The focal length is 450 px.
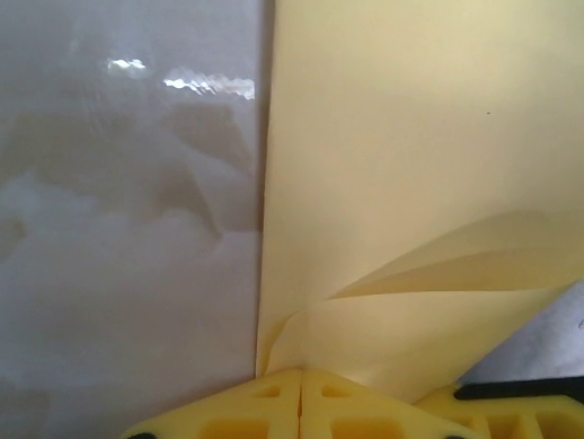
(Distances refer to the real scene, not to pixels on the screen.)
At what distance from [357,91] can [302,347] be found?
50mm

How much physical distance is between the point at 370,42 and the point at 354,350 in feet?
0.206

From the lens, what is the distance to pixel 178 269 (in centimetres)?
7.0

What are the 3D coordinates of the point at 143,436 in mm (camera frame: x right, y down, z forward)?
(-21, 31, 62)

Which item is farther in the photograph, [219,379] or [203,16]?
[219,379]

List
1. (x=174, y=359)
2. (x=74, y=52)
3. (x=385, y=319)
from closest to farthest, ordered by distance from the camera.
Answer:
1. (x=74, y=52)
2. (x=174, y=359)
3. (x=385, y=319)

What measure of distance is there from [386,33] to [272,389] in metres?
0.065

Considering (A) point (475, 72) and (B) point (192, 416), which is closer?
(B) point (192, 416)

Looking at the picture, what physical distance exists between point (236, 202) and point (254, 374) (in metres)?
0.036

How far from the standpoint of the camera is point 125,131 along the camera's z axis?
0.193 feet

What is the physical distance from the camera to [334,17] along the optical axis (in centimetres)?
6.9

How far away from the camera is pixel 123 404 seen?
0.240ft

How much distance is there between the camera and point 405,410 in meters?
0.070

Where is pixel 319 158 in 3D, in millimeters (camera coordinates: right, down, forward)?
(5, -10, 76)

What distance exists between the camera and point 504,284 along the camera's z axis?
12.1 centimetres

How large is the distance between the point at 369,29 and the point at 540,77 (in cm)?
5.3

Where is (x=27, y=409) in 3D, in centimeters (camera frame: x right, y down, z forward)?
(-3.9, 2.8, 6.5)

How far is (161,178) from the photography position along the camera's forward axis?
0.208 ft

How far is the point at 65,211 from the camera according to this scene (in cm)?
5.8

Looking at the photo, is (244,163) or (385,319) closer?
(244,163)

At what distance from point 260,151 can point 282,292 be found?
27 mm

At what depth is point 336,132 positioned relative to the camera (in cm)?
7.6

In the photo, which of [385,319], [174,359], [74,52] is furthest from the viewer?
[385,319]
